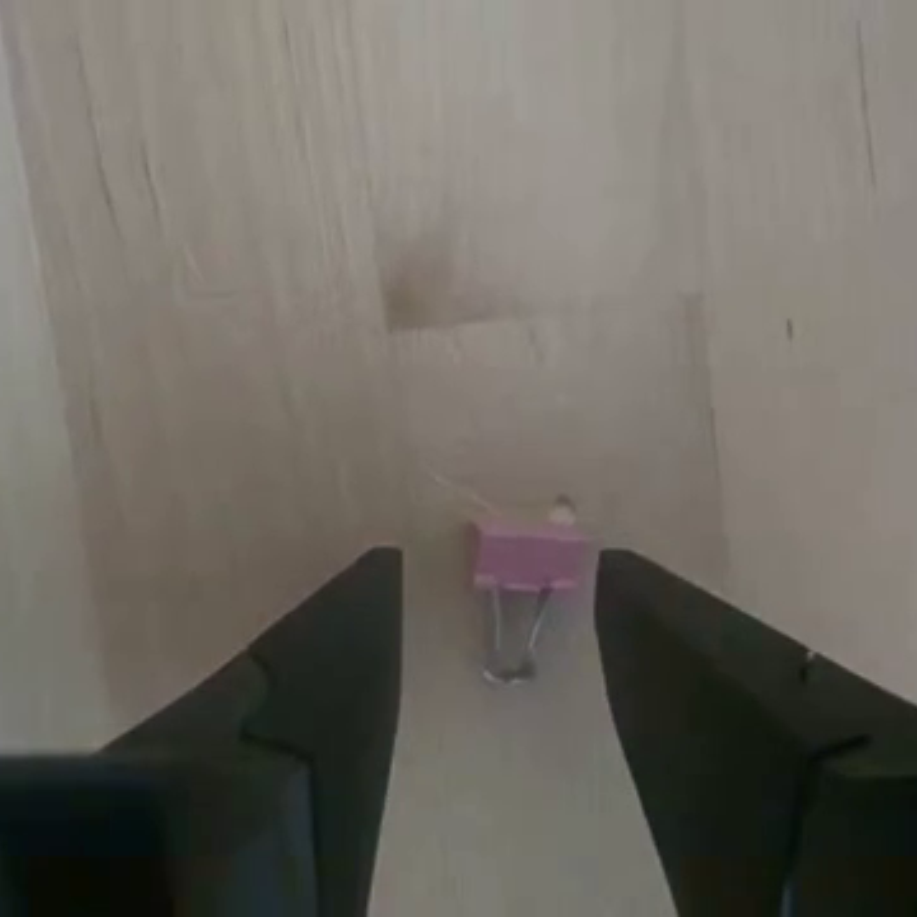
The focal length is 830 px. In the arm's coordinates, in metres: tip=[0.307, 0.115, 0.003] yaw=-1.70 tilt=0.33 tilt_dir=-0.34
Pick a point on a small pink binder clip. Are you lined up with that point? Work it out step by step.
Small pink binder clip: pixel (528, 561)
Going straight down, the gripper lands at: (495, 579)
Offset right in the image ≈ 0.005 m
Offset up in the image ≈ 0.003 m
Image right, in the arm's axes = (cos(yaw), sin(yaw)) = (cos(-1.70), sin(-1.70)) = (-0.129, -0.992)
Image up, in the arm's axes = (-sin(yaw), cos(yaw)) = (0.992, -0.129)
Move = offset right · image right + offset up · image up = 0.005 · (-0.129, -0.992) + 0.003 · (0.992, -0.129) = (0.002, -0.005) m
Goal = tip + move = (0.307, 0.115) + (0.002, -0.005) = (0.309, 0.110) m
Distance to move = √(0.002² + (-0.005)²) = 0.005 m
Lined up (within 0.02 m)? 0.005 < 0.02, so yes
